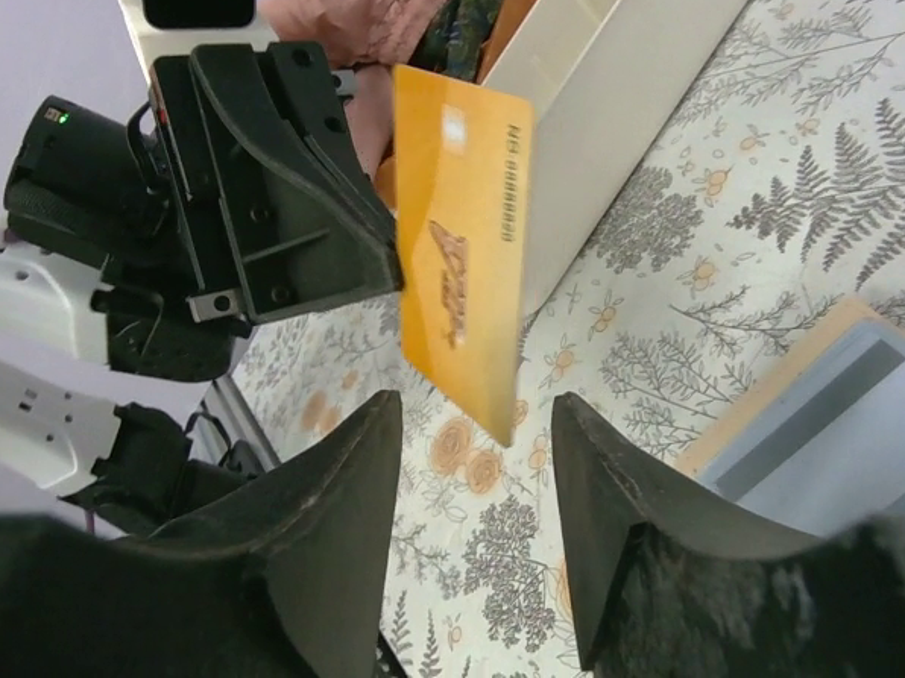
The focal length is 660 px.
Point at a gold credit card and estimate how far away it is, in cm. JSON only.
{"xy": [462, 125], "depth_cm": 14.4}
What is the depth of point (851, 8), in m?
0.347
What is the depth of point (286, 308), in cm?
23.0
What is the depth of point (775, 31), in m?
0.383
